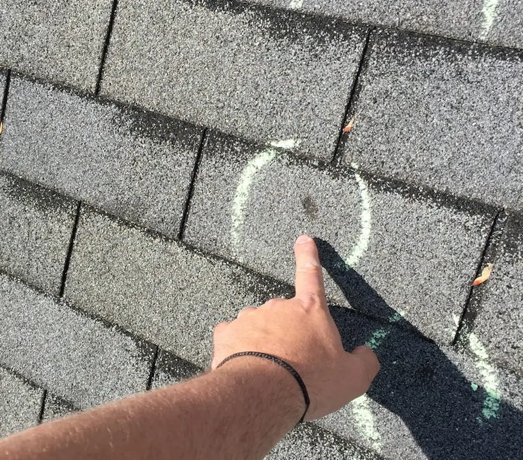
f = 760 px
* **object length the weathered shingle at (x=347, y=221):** 30.0cm
